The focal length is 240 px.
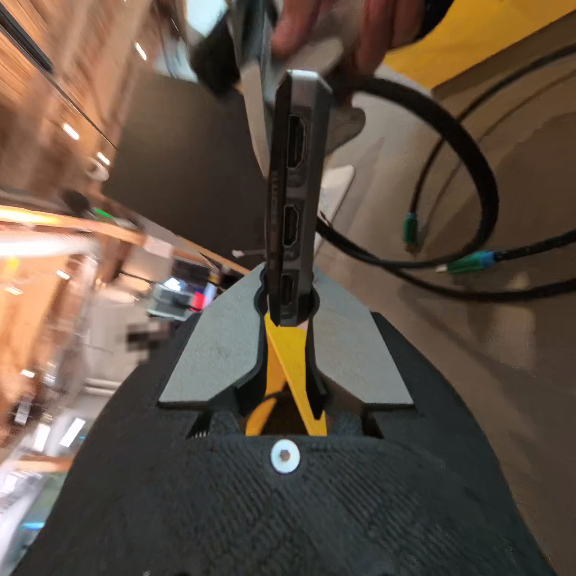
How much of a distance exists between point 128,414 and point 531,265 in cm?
24.8

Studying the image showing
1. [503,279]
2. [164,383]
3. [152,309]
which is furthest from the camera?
[152,309]

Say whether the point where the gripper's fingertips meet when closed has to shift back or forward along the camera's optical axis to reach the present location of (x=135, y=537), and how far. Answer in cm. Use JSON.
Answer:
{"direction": "back", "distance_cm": 11.3}

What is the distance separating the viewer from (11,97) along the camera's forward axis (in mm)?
2789

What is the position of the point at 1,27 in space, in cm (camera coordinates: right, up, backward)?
(-233.1, 212.1, -196.7)

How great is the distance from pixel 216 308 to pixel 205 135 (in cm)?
49.2

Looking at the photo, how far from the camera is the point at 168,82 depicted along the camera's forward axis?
0.490 m

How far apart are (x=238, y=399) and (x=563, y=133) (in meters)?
0.290

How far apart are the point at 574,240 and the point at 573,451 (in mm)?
125

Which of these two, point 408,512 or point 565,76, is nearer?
point 408,512

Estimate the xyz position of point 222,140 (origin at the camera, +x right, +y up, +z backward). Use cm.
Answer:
(-12.3, 27.7, -45.5)

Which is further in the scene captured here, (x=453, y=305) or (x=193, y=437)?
(x=453, y=305)

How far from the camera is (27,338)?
4.341 m

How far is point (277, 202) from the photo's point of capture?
9.0 centimetres

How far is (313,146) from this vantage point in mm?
83

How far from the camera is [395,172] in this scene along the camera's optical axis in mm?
355

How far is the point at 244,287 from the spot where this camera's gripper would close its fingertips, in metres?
0.050

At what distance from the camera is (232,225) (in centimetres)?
45.9

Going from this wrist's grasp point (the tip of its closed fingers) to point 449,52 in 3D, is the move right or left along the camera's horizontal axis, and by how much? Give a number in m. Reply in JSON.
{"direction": "right", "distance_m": 0.184}

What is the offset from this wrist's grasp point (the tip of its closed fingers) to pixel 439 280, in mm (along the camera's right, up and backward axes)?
(147, -7, -81)

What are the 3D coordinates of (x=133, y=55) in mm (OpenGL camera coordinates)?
(-3125, 4707, -4902)

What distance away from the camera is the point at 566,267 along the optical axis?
157 mm

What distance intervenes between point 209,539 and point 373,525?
28mm

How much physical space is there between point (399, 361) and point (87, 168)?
5.811 meters

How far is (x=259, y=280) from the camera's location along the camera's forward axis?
114 mm

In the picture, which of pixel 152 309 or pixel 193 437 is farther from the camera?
pixel 152 309

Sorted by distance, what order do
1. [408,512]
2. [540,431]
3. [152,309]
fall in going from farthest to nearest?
[152,309]
[540,431]
[408,512]
